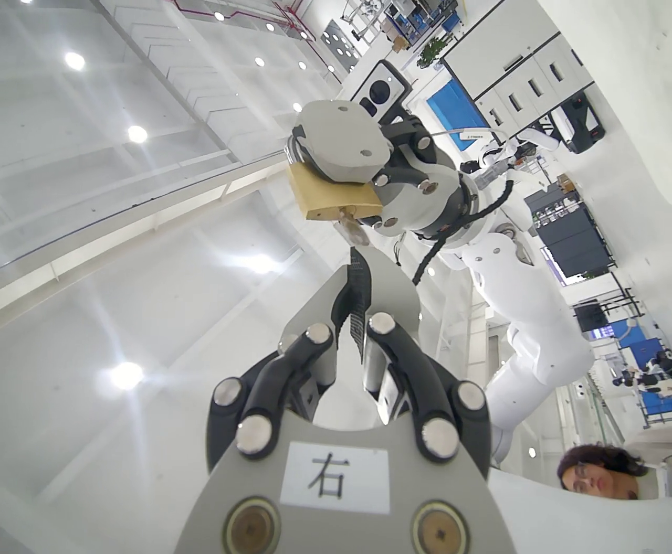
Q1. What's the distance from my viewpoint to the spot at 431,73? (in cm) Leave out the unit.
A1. 506

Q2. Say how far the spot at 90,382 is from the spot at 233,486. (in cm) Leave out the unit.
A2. 409

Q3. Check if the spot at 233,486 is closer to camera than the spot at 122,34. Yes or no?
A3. Yes.

